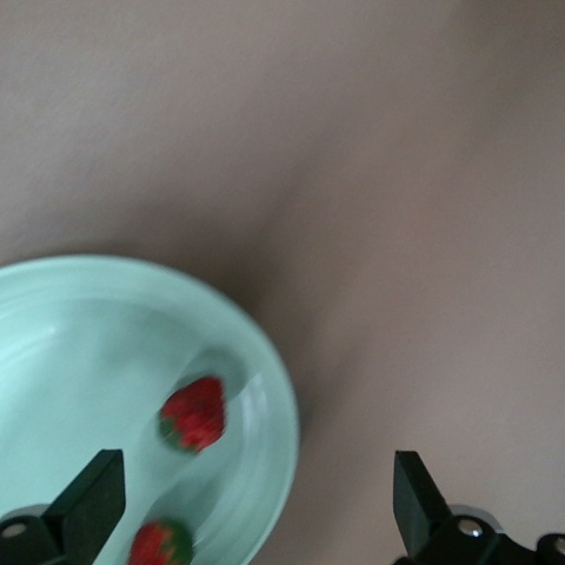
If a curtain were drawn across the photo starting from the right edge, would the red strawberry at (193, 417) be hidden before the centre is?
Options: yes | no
no

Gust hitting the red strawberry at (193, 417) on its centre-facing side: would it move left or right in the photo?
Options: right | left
left

